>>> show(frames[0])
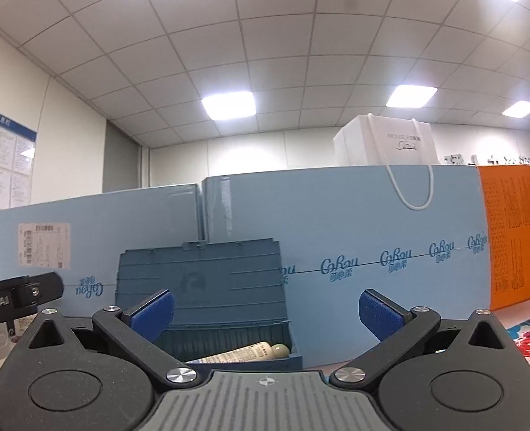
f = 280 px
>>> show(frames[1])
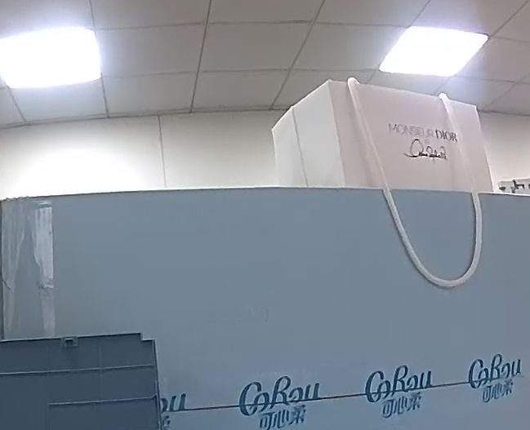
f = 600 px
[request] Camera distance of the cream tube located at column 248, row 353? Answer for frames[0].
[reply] Its depth is about 24.7 cm.
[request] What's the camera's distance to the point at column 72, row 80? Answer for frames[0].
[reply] It's roughly 211.9 cm from the lens.
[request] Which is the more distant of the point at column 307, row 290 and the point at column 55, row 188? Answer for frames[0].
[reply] The farther one is the point at column 55, row 188.
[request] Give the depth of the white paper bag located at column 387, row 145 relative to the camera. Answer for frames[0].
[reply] About 41.8 cm.
